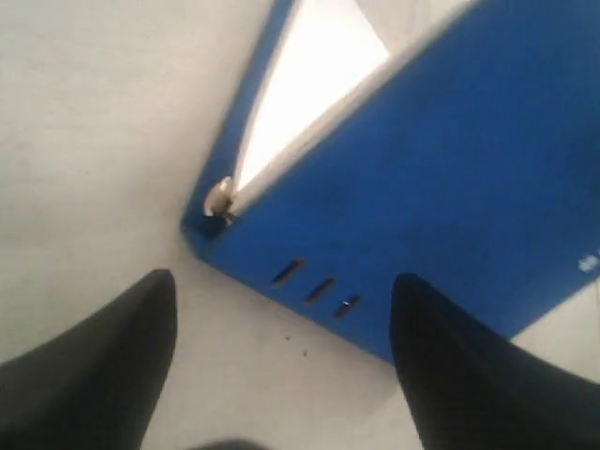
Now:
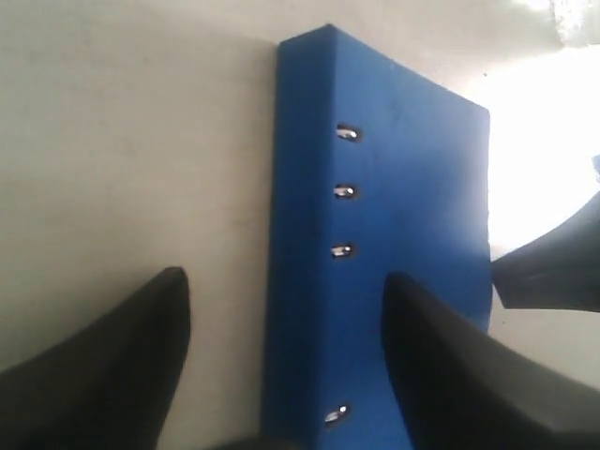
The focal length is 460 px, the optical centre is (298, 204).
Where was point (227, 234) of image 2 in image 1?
hidden
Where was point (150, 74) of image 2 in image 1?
[82, 185]
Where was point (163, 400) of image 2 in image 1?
on the gripper
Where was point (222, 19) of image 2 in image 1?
[149, 125]
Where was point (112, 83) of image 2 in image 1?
[46, 199]
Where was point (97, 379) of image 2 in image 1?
on the gripper
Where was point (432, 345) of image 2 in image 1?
on the gripper
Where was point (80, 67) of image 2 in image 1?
[15, 190]
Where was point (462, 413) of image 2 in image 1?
on the gripper
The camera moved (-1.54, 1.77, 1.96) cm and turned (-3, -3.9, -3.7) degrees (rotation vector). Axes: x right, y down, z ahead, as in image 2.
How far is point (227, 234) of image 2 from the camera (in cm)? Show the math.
Same point in image 1: hidden, so can't triangulate
Estimated depth ~ 14.0 cm
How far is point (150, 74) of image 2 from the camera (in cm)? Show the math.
Same point in image 1: (82, 185)
Lens distortion: small
With the camera's turn undone = (82, 185) rotated by (3, 3.9, 3.7) degrees = (121, 149)
Disparity in y = 149 - 74 = 75 px
Pixels from centre = 149 - 204 = -55 px
Depth = (focal length * move down - pixels from centre * move ahead) / disparity = (460 * 1.77 - (-55) * 1.96) / 75 = (814.2 - (-107.8)) / 75 = 922 / 75 = 12.3 cm
